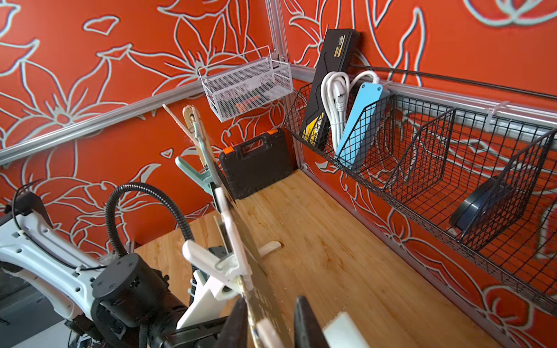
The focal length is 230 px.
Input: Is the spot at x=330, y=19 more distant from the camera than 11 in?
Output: yep
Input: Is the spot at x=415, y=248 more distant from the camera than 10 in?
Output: yep
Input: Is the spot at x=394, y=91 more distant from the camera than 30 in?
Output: nope
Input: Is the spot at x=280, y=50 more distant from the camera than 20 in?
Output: yep
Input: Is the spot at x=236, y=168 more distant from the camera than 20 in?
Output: yep
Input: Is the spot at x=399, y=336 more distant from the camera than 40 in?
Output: nope
